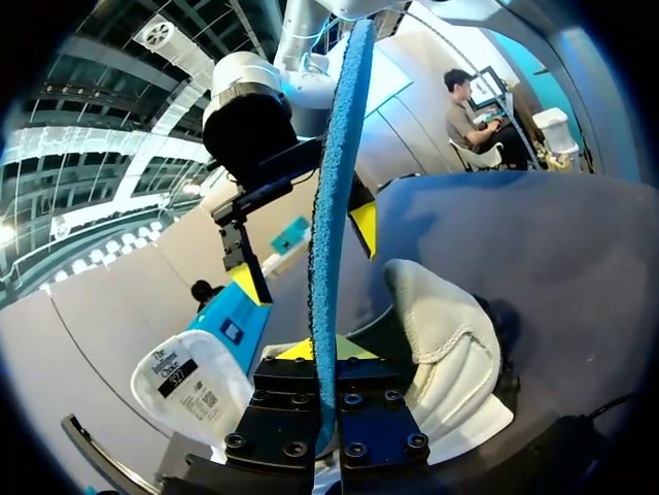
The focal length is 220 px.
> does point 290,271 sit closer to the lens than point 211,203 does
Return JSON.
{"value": true}
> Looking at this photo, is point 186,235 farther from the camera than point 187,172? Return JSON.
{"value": false}
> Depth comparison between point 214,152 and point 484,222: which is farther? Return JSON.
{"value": "point 484,222"}
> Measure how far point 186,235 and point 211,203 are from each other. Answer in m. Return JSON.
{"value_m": 0.52}
